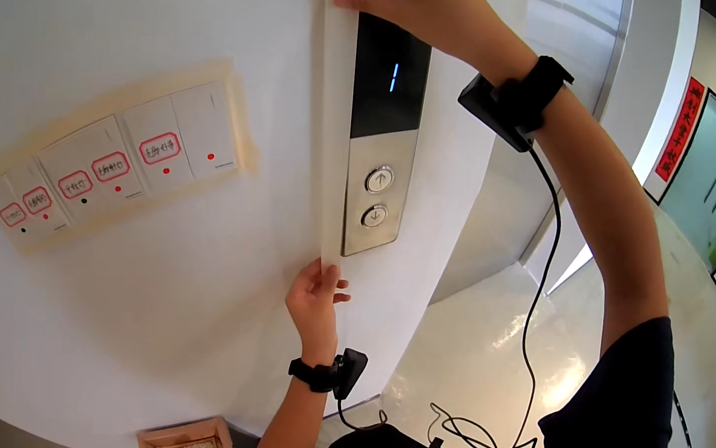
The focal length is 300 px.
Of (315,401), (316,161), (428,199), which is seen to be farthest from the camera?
(428,199)

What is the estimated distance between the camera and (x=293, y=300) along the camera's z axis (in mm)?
359

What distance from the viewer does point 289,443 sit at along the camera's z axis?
30.0 cm

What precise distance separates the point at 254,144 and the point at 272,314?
27.9 cm

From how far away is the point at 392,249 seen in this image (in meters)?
0.460

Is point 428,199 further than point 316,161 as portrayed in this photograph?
Yes

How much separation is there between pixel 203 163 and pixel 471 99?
0.221 m

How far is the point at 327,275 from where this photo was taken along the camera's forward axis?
0.378 metres

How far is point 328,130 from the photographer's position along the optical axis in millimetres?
250

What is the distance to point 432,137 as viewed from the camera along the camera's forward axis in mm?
320

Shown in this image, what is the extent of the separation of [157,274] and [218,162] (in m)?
0.165

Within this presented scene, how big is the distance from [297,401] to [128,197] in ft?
0.970

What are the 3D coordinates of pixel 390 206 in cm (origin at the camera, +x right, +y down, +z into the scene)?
(4.0, -2.2, 37.6)

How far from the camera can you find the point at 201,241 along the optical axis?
0.947ft

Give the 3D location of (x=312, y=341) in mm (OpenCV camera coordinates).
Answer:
(-52, 138, 336)

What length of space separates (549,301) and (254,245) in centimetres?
245.4

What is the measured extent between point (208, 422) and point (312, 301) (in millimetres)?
649

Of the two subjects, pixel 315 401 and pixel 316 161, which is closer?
pixel 316 161

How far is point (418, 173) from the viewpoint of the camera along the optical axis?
1.169ft

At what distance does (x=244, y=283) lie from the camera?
36.7cm

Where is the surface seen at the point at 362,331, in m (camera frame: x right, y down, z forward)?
(0.011, 0.232, 0.632)

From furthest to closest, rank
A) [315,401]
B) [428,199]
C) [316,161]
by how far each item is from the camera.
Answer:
[428,199]
[315,401]
[316,161]
